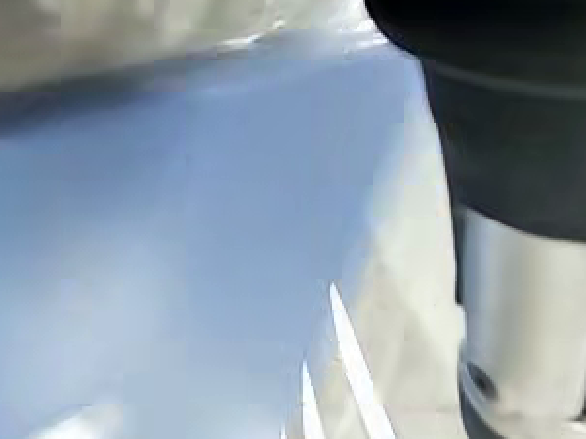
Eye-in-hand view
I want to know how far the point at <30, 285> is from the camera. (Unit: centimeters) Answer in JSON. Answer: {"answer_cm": 10.2}
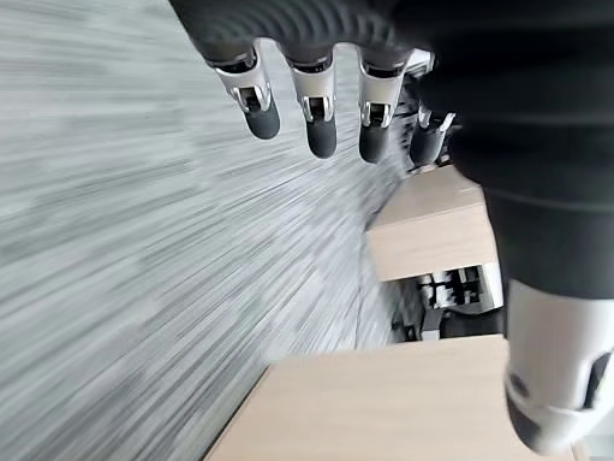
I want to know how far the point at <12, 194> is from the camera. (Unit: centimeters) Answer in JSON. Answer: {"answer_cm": 68.5}
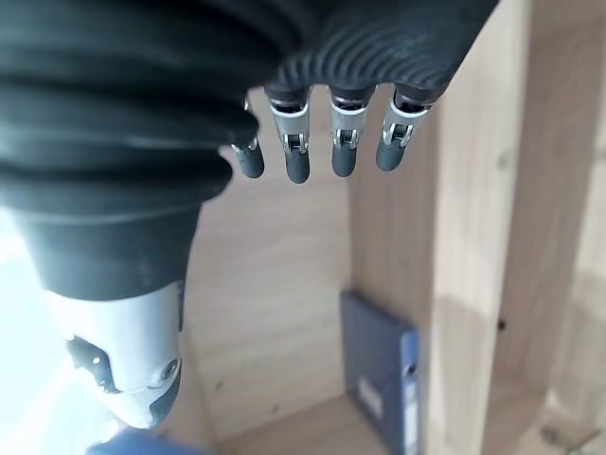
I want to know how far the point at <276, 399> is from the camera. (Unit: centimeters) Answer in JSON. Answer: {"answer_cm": 56.9}
